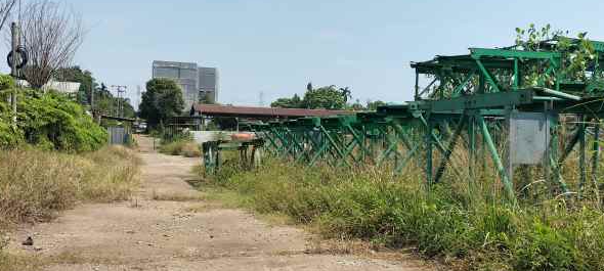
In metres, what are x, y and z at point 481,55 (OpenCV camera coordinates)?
(2.36, -1.05, 7.81)

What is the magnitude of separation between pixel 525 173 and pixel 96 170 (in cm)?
1071

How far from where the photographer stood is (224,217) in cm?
958

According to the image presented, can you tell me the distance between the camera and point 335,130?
1405 cm

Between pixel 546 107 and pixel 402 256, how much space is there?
2.08m

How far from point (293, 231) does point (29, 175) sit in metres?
4.40

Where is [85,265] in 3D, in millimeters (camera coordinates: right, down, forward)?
(-2095, 1263, 6001)

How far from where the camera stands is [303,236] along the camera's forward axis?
24.5 ft

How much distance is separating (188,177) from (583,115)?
1436 centimetres

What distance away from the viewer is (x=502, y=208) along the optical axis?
5.23 meters

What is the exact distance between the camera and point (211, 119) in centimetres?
5511

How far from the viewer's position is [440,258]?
573 cm

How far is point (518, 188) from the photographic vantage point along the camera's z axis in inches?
248

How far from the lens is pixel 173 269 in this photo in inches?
225

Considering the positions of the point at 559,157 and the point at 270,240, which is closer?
the point at 559,157

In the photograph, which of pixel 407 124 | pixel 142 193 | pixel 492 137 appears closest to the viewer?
pixel 492 137

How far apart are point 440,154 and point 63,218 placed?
5.59 m

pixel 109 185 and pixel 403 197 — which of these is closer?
pixel 403 197

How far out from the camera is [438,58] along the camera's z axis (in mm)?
9701

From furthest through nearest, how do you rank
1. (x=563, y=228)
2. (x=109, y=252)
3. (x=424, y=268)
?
(x=109, y=252), (x=424, y=268), (x=563, y=228)

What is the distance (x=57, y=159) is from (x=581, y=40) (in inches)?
422

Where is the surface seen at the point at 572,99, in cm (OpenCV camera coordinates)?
(255, -34, 556)

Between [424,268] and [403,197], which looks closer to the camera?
[424,268]
